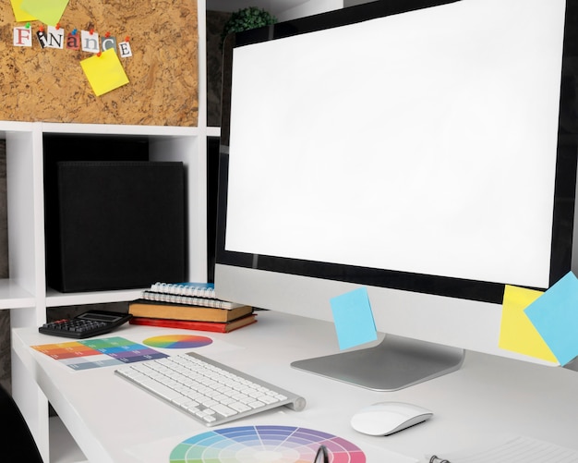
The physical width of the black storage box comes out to 0.29 m.
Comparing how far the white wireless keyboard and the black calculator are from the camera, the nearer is the white wireless keyboard.
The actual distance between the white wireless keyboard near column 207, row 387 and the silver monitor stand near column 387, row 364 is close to 0.30 m.
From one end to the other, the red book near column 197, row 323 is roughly 0.23 m.
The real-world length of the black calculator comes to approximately 0.16 m.
